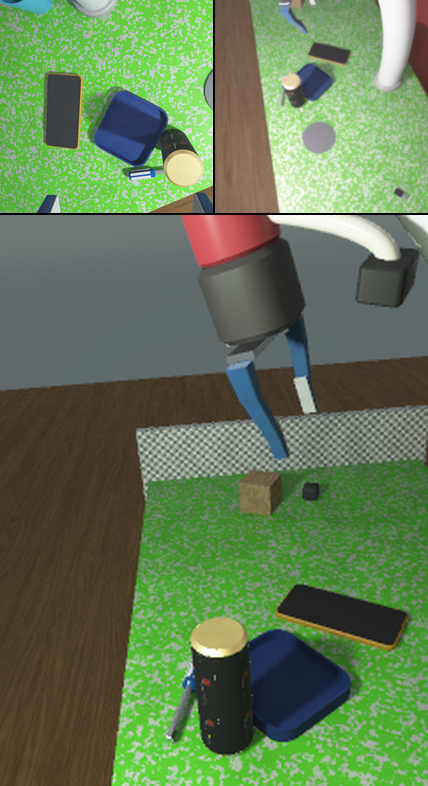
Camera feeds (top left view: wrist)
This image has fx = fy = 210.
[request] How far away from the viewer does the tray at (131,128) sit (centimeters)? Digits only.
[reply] 42.3
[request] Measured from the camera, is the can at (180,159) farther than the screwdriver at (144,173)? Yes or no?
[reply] No.
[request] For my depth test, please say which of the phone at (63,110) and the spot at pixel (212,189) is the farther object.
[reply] spot at pixel (212,189)
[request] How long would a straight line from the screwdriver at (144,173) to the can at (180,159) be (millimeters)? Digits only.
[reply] 148
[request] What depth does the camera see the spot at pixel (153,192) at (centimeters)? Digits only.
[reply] 43.3
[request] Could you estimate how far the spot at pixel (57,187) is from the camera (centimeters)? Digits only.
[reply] 47.7
